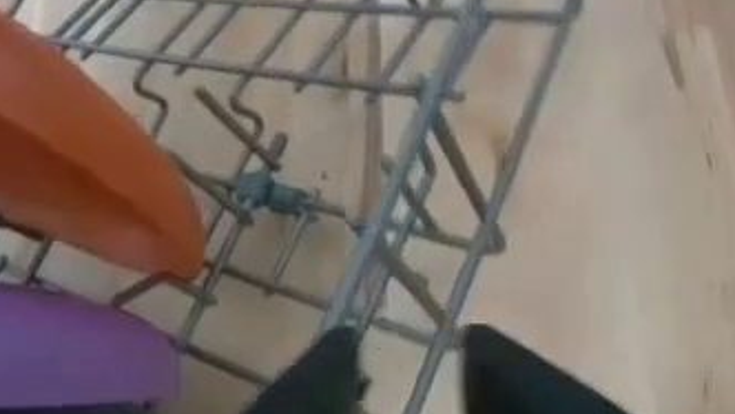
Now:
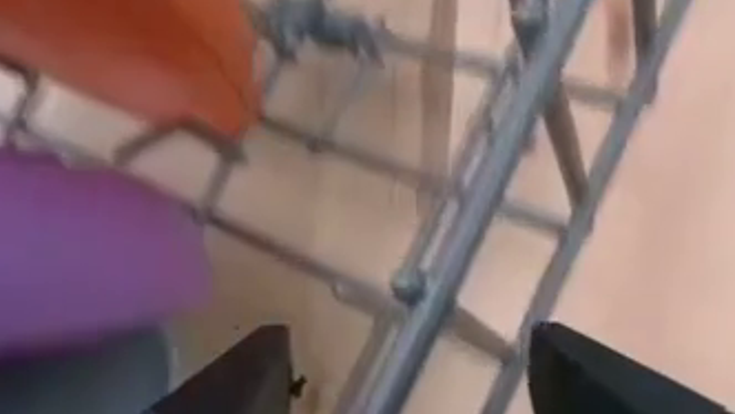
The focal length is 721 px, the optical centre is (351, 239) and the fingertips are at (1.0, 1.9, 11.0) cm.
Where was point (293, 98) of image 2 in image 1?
[250, 253]
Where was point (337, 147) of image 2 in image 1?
[285, 291]
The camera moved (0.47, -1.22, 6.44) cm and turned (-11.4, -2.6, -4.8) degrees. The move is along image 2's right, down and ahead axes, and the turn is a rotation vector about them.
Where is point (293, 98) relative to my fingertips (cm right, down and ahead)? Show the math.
In image 1: (250, 253)
Lens distortion: small
Without the rotation = (250, 253) rotated by (11.4, 2.6, 4.8) degrees = (287, 101)
Disparity in x = 287 − 293 = -6 px, too small to triangulate
Depth ≈ 23.7 cm
Right of the camera = (x − centre x) × depth / focal length = (293 − 351) × 23.7 / 721 = -1.9 cm
Down from the camera = (y − centre y) × depth / focal length = (98 − 239) × 23.7 / 721 = -4.6 cm
Offset = (right, down, depth) − fingertips = (-1.9, -4.6, 23.7) − (1.0, 1.9, 11.0) = (-2.9, -6.5, 12.7) cm
Between the fingers? no
